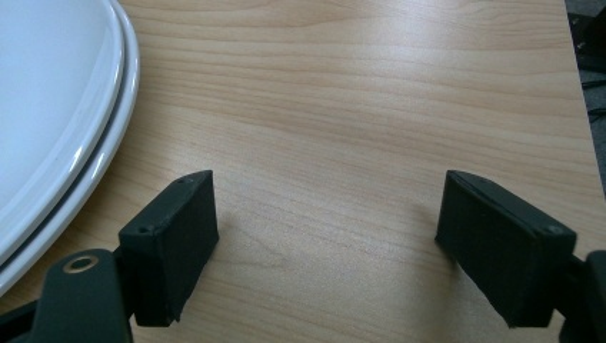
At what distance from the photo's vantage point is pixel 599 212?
0.344 feet

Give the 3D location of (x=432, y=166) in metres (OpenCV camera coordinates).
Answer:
(0.049, -0.002, 0.117)

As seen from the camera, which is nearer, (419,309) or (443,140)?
(419,309)

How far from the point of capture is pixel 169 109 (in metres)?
0.130

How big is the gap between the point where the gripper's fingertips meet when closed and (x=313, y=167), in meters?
0.012

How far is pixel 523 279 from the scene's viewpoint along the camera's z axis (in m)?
0.065

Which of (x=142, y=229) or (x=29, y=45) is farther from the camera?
(x=29, y=45)

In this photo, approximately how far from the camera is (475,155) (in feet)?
0.390

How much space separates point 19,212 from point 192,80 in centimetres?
8.1

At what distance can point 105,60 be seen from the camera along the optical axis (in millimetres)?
110

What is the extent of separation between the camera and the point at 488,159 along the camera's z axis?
11.8 cm

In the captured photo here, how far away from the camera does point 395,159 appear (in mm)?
118

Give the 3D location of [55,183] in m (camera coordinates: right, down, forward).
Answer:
(-0.067, 0.003, 0.084)

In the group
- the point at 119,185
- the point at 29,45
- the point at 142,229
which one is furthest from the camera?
the point at 29,45

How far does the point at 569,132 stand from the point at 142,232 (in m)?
0.156

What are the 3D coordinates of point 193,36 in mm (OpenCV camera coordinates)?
(-53, -67, 153)

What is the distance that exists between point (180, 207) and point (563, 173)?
0.130m

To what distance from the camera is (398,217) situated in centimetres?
10.7

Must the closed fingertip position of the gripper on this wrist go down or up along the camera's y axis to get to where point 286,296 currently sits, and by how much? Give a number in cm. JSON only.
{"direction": "down", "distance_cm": 3.0}

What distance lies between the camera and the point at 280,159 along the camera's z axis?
0.118 meters

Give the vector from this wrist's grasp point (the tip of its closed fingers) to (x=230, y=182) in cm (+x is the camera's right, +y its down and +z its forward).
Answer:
(-3.5, -0.5, 0.1)

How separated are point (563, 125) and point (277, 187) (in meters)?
0.119

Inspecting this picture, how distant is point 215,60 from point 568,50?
0.553 ft

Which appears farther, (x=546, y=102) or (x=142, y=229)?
(x=546, y=102)

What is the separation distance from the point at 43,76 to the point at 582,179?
21.6 centimetres

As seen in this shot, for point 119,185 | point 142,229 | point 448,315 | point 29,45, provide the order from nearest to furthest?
point 142,229, point 448,315, point 119,185, point 29,45

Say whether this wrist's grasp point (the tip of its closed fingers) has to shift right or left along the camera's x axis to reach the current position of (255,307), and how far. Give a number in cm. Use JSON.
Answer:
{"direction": "left", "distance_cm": 2.3}
